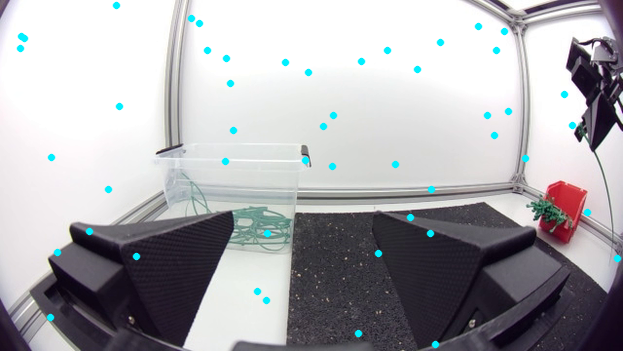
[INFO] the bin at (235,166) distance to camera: 0.316 metres.
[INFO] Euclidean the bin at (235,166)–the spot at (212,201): 0.085 metres.
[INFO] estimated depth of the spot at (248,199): 0.343 metres.
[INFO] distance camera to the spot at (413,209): 0.561 metres.
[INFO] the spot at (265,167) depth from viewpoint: 0.315 metres.
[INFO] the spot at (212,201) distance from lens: 0.346 metres.
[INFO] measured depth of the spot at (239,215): 0.354 metres.
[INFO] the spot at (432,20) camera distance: 0.536 metres.
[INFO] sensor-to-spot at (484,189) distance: 0.612 metres.
